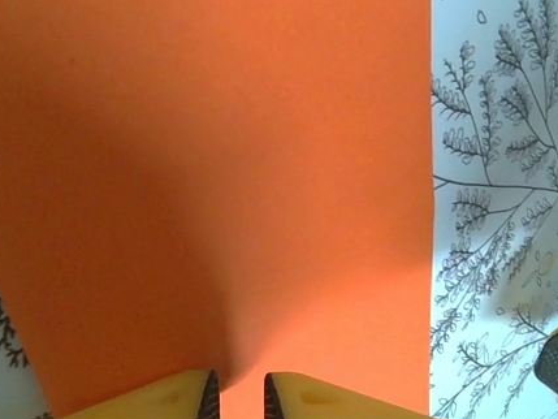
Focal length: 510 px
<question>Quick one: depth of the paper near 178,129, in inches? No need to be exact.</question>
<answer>Estimated at 3 inches.</answer>
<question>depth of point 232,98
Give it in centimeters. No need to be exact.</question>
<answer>9 centimeters.</answer>
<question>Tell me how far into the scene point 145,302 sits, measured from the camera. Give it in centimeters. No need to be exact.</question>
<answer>Estimated at 8 centimeters.</answer>
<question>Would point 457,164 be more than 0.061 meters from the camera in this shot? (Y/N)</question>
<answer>Y.</answer>
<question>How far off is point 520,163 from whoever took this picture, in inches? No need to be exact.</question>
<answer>6 inches from the camera.</answer>
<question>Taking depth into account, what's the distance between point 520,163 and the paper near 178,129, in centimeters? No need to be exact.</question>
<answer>About 12 centimeters apart.</answer>
